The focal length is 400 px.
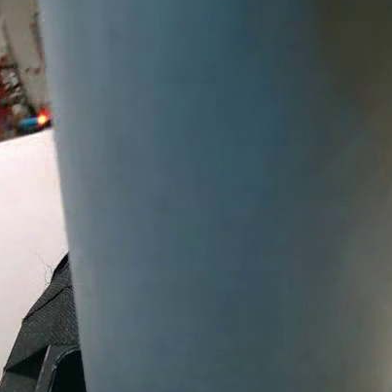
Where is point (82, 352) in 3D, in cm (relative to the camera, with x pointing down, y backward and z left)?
(2.5, -6.2, 1.9)

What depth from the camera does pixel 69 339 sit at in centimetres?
6.3

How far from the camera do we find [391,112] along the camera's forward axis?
4.3 centimetres

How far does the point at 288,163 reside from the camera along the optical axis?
44mm

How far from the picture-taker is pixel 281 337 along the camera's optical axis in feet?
0.180

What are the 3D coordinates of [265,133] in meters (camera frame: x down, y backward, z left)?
(-0.007, -0.042, -0.007)

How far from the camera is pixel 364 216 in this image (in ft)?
0.157

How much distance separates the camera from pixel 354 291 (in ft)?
0.173

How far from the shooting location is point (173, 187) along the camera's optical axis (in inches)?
1.81

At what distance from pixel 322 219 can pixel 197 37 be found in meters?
0.025

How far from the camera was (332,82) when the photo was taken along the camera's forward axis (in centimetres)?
4.1

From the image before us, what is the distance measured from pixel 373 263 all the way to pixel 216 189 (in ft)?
0.074

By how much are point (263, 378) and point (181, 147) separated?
1.45 inches

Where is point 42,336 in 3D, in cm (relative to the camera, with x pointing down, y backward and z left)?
(2.4, -6.3, 2.6)

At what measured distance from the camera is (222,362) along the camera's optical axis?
0.057m

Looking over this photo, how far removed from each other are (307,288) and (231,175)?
19 mm
